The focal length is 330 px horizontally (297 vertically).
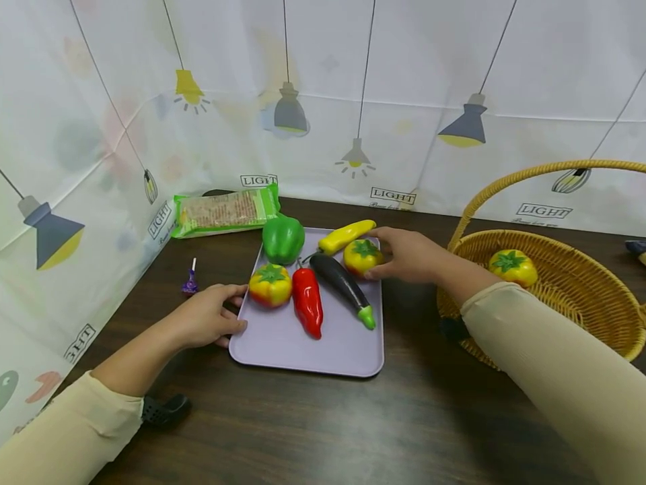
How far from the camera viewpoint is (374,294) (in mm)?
524

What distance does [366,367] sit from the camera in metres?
0.447

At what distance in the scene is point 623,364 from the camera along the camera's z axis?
263mm

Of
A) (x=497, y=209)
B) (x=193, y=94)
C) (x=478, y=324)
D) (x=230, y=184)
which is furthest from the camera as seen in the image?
(x=230, y=184)

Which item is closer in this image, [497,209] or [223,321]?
[223,321]

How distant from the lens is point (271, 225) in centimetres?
56.8

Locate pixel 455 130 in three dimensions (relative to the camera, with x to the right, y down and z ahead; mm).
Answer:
(215, -201, 544)

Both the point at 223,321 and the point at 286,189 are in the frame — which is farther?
the point at 286,189

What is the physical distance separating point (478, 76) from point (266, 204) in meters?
0.429

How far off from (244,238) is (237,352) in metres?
0.275

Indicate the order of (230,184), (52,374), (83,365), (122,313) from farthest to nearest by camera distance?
(230,184)
(122,313)
(83,365)
(52,374)

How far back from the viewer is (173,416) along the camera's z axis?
1.256 ft

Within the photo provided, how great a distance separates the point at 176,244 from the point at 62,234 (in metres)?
0.268

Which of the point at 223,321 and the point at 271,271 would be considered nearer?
the point at 223,321

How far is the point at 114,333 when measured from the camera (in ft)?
1.663

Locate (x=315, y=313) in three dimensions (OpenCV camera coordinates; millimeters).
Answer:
(-11, 116, 485)

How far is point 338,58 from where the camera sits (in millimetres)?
509

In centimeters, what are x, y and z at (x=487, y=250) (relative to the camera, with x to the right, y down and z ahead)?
(27.5, 1.5, 56.3)

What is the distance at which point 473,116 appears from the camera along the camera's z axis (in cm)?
51.9

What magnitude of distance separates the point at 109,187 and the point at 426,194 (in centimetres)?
54.9

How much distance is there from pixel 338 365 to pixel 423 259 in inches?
7.65

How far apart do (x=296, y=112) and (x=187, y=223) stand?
0.309m

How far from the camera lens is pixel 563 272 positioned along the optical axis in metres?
0.537
